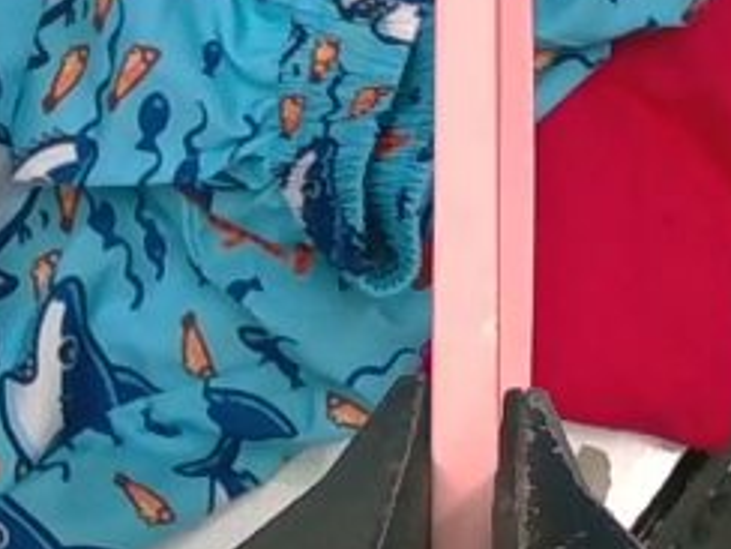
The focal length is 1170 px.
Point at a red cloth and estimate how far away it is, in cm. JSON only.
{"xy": [669, 157], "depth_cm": 43.2}
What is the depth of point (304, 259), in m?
0.369
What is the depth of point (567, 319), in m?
0.408
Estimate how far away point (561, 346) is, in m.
0.405
